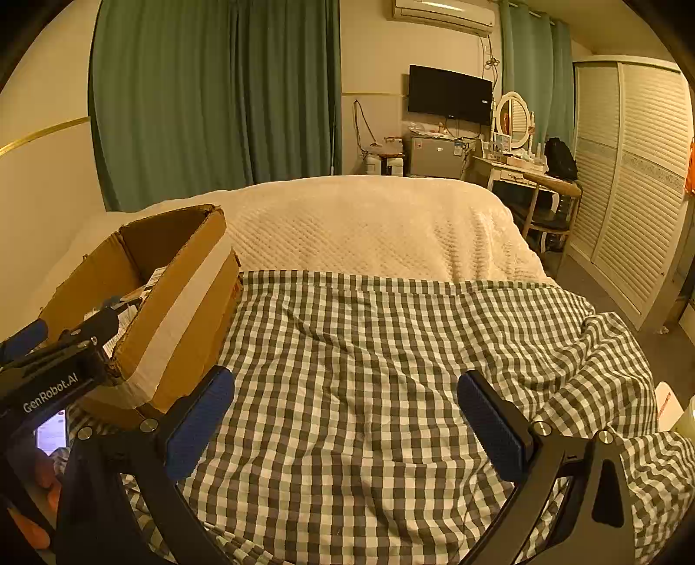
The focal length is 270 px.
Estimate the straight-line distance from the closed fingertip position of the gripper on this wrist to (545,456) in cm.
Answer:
9.8

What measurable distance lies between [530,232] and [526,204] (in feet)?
1.77

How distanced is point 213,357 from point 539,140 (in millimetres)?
2713

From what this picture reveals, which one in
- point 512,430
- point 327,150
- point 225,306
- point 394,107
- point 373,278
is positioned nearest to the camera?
point 512,430

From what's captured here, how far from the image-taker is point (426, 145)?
64.36 inches

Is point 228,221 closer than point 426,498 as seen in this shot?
No

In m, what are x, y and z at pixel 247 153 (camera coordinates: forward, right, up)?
(2.037, -0.884, 1.220)

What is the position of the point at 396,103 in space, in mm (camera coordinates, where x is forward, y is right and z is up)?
(1753, 400, 1518)

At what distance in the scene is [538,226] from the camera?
1.38 m

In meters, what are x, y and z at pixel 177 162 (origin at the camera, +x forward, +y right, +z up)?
(1.230, -1.009, 0.766)

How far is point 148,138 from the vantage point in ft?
3.04

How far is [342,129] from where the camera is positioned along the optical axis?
6.340 feet

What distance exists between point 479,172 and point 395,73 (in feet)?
3.47

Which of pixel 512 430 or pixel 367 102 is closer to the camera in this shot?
pixel 512 430

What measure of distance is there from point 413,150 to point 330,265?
1.62m

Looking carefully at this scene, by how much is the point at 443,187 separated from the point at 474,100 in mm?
1840

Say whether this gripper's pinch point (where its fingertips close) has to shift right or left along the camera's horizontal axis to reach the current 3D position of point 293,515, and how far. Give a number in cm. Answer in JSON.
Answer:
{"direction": "left", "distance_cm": 4.4}

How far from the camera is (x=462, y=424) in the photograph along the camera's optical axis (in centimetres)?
22.0

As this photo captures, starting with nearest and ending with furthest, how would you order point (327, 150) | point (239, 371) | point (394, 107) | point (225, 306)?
point (239, 371) < point (225, 306) < point (394, 107) < point (327, 150)

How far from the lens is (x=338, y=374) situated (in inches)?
11.03

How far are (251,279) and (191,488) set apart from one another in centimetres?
31.5

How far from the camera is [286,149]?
207.4 cm

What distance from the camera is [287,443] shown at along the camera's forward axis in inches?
8.41

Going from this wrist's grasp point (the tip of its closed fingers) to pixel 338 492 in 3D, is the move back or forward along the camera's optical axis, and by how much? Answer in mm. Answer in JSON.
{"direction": "forward", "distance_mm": 44}

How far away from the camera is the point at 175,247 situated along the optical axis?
0.35 metres

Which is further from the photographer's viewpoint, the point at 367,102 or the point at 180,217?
the point at 367,102

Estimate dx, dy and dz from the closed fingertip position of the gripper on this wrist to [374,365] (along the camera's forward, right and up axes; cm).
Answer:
(15.7, 2.9, -4.5)
